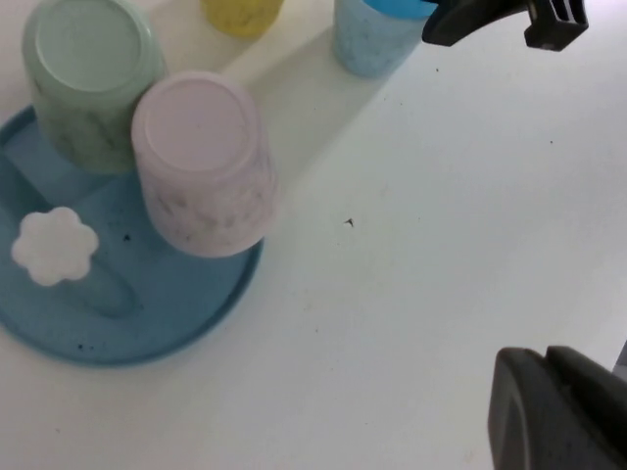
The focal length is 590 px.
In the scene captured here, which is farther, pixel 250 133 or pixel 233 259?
pixel 233 259

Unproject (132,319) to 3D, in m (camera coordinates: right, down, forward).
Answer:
(-0.111, 0.048, 0.374)

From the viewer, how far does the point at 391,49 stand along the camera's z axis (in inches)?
15.20

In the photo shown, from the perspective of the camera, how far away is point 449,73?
1.499ft

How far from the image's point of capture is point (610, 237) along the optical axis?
0.443 metres

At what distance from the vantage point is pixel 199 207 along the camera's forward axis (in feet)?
0.899

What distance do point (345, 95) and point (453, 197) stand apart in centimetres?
10.9

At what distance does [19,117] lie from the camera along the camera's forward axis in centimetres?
39.8

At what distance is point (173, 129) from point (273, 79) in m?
0.191

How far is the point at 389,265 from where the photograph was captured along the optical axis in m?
0.411

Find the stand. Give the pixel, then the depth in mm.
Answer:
(147, 308), 377 mm

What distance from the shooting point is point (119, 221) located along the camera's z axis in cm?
38.8

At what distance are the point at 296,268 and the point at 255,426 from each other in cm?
10.5

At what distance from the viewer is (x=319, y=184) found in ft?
1.374

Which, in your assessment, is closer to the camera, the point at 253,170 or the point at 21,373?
the point at 253,170

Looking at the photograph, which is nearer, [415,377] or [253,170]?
[253,170]

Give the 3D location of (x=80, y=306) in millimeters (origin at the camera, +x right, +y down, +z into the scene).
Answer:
(-143, 40, 371)

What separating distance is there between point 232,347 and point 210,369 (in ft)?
0.064
